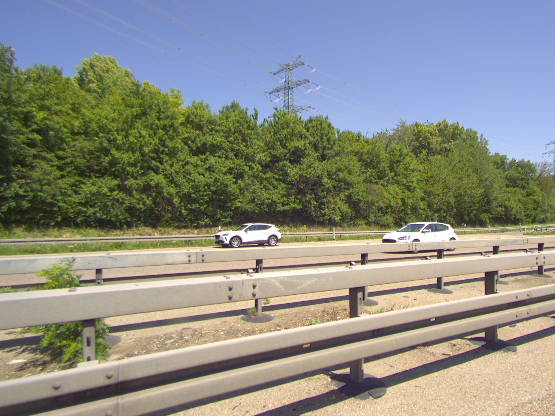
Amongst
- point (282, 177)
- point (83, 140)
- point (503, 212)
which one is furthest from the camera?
point (503, 212)

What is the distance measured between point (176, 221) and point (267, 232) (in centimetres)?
873

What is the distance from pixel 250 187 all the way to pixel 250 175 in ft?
3.61

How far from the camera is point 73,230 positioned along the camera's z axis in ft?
77.3

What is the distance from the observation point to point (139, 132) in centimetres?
2625

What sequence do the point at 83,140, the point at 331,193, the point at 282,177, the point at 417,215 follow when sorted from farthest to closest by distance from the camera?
the point at 417,215
the point at 331,193
the point at 282,177
the point at 83,140

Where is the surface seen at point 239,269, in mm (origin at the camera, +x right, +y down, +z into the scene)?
(-1070, 1695, 9869)

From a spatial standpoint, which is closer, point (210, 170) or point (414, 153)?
point (210, 170)

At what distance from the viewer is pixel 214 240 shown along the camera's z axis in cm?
2400

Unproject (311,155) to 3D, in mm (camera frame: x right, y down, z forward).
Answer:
(3393, -5010, 33692)

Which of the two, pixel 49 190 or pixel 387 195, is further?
pixel 387 195

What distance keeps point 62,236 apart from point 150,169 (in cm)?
819

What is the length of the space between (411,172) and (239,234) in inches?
1303

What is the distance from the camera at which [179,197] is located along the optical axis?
28022 mm

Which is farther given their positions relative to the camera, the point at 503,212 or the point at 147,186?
the point at 503,212

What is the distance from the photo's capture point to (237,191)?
3008cm

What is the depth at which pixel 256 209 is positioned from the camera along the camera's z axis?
102ft

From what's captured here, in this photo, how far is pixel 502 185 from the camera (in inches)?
2404

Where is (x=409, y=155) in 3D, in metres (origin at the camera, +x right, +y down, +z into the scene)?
(20.88, -8.01, 52.61)

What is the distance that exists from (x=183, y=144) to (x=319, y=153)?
14.9 meters

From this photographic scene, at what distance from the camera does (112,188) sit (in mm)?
24941

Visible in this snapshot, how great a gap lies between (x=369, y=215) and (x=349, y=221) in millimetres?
3234

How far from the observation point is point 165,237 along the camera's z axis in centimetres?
2251
